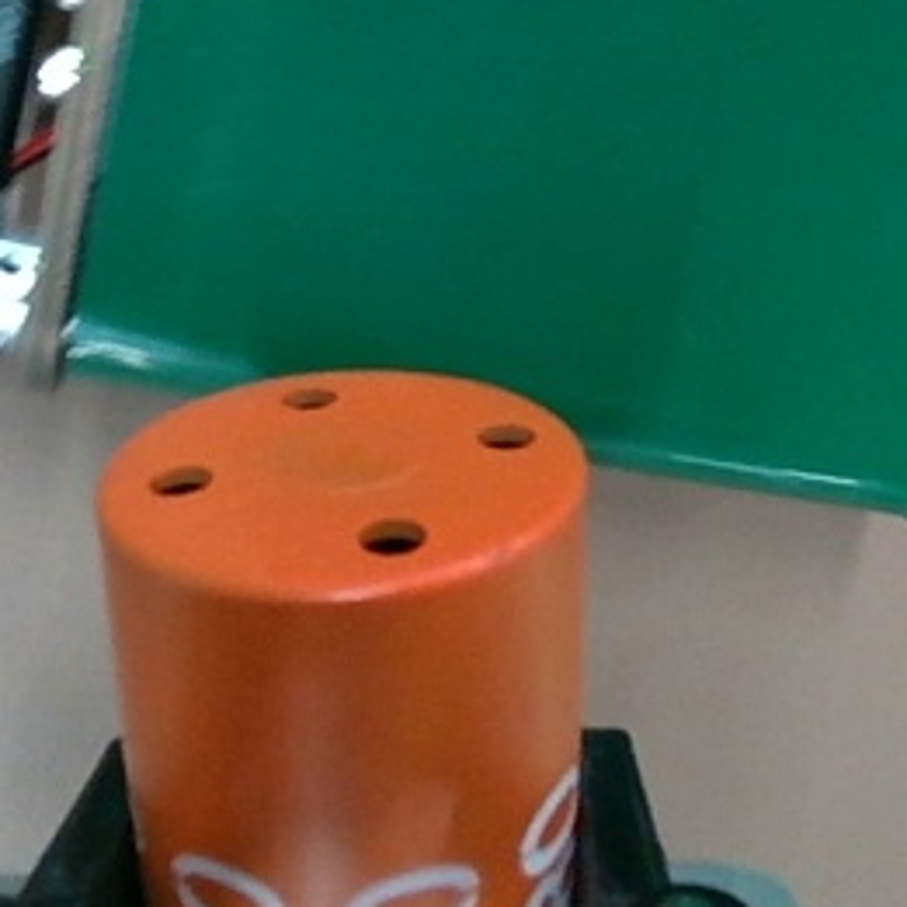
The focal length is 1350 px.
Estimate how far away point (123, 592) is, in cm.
11.6
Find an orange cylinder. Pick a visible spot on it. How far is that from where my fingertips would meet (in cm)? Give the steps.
Where the fingertips would meet: at (371, 806), depth ≈ 16.4 cm
Orange cylinder: at (342, 550), depth ≈ 11.1 cm
Ahead = object depth - fingertip depth = 11.1 - 16.4 = -5.3 cm
Right of the fingertips ≈ 0.1 cm
Down from the fingertips ≈ -4.1 cm
Straight-line distance = sqrt(ahead^2 + right^2 + down^2) = sqrt((-5.3)^2 + 0.1^2 + (-4.1)^2) = 6.7 cm
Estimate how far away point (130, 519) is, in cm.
11.7
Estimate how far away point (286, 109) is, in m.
0.20
